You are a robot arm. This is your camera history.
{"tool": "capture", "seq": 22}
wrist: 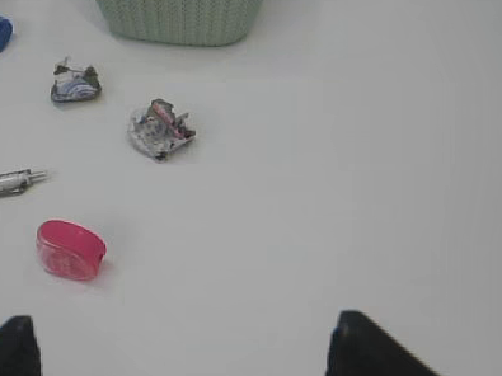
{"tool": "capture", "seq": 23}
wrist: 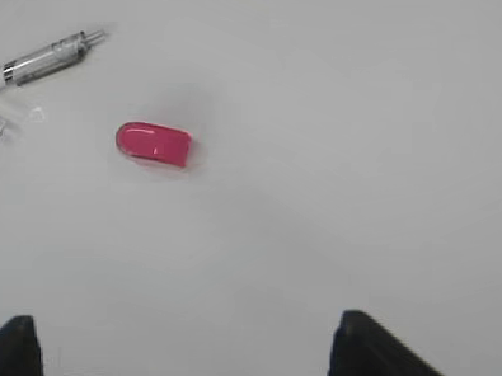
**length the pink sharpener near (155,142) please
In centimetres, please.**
It's about 4.2 cm long.

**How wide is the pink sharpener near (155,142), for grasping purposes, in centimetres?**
The pink sharpener near (155,142): about 1.9 cm.

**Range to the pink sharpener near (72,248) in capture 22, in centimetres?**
Its depth is about 35.5 cm.

